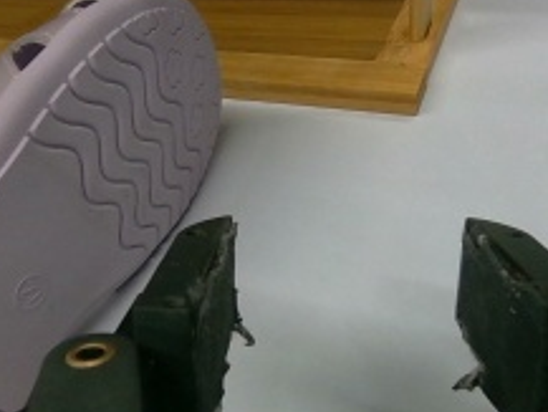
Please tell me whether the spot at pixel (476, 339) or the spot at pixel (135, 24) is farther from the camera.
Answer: The spot at pixel (135, 24), by depth.
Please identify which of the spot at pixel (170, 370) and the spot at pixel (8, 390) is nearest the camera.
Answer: Pretty sure it's the spot at pixel (170, 370).
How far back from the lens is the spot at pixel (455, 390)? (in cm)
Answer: I'd estimate 12.5 centimetres.
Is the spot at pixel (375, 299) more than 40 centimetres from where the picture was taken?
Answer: no
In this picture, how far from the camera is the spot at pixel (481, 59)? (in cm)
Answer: Depth: 21.9 centimetres.
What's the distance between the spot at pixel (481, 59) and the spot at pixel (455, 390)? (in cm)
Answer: Approximately 14.5 centimetres.
